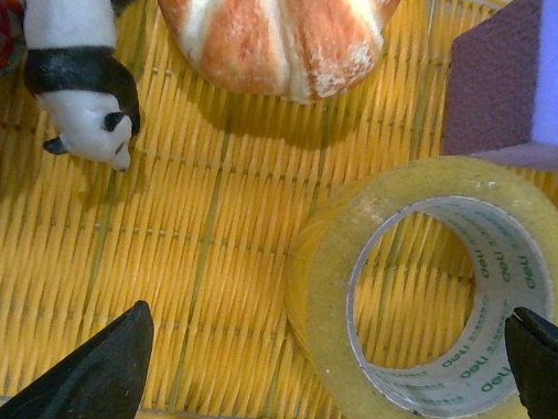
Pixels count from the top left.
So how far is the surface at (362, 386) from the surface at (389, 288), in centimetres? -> It's about 6.5 centimetres.
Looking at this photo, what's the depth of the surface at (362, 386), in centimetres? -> Roughly 15.1 centimetres.
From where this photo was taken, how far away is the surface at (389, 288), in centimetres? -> That's 20.6 centimetres.
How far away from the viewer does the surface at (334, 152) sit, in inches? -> About 8.1 inches.
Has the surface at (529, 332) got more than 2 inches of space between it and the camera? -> Yep.
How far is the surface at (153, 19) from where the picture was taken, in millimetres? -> Close to 196 millimetres.
